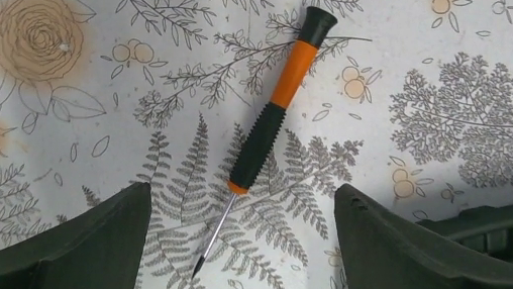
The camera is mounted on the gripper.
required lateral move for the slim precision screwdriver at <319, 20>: Right
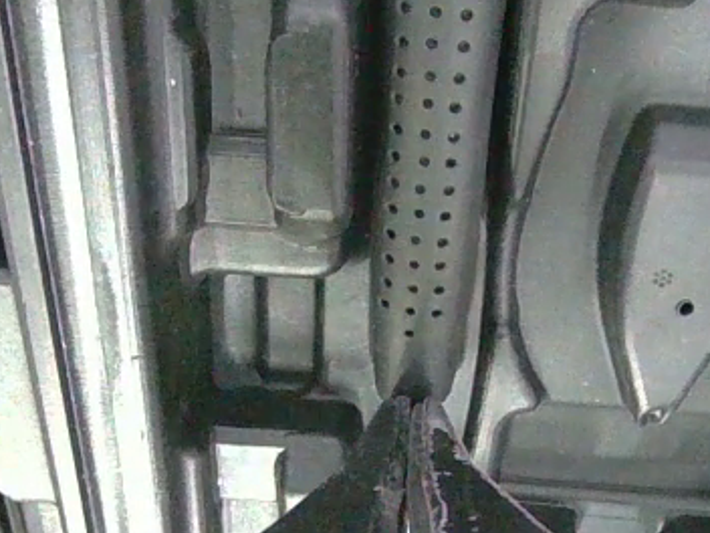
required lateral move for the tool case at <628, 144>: Right
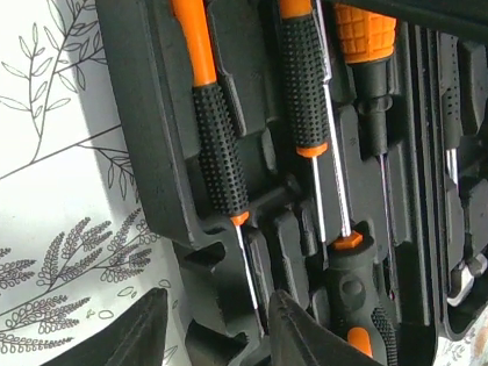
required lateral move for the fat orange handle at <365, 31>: Right
